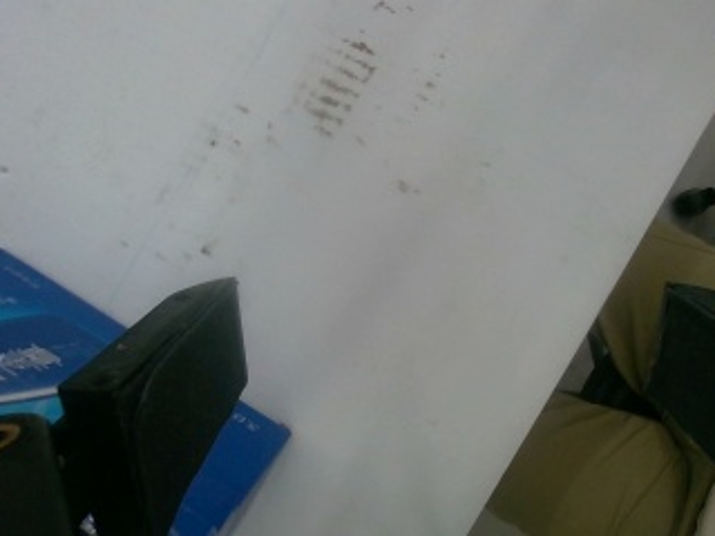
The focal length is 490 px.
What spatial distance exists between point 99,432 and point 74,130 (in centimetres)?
35.9

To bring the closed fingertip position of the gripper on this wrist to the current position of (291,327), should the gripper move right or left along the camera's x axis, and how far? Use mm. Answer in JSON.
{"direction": "left", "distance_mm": 64}

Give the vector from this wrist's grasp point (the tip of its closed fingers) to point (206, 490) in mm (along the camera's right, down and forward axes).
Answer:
(-89, 96, 118)

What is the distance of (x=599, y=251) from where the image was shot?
0.328 meters

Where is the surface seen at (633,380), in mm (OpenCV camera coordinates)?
(311, 127, 519)

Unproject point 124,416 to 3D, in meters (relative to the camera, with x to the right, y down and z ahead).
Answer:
(-0.030, 0.019, 0.064)

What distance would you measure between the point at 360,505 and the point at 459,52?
12.83 inches

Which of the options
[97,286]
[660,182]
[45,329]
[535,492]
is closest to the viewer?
[45,329]

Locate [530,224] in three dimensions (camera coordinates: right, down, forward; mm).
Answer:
(122, -31, 332)

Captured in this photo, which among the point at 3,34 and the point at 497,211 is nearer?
the point at 497,211

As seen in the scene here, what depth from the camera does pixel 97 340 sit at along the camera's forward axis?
30.4 cm

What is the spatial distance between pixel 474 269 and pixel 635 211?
12.2 cm

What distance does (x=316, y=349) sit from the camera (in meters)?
0.341

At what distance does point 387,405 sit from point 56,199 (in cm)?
27.4

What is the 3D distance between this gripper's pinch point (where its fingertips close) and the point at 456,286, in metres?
0.228

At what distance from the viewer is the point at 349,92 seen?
0.345 m

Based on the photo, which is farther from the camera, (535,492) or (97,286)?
(535,492)

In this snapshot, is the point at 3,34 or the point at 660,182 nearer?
the point at 660,182

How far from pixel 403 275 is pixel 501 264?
0.069m

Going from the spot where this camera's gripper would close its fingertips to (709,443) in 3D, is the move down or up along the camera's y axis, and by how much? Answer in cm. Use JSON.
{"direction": "down", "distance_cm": 2.2}

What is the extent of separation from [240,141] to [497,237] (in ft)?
0.633

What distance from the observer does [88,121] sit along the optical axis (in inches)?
14.15

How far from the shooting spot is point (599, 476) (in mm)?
443

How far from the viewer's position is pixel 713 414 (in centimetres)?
7.5

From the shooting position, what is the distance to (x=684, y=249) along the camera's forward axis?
44.4 cm

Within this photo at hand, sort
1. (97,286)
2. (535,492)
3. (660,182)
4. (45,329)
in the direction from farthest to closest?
1. (535,492)
2. (97,286)
3. (660,182)
4. (45,329)

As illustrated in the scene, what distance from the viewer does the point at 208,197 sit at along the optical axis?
350 mm
